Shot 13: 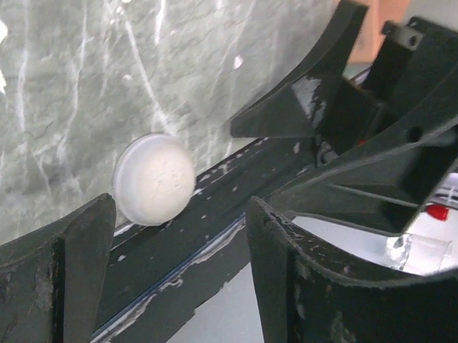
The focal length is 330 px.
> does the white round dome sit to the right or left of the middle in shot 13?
left
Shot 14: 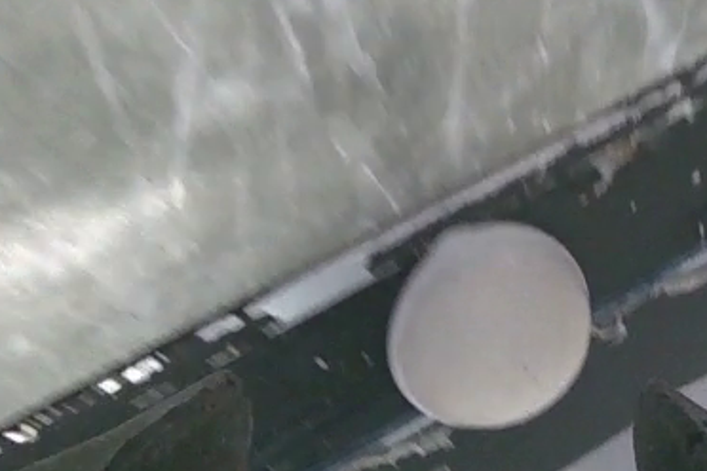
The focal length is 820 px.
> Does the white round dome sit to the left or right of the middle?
right
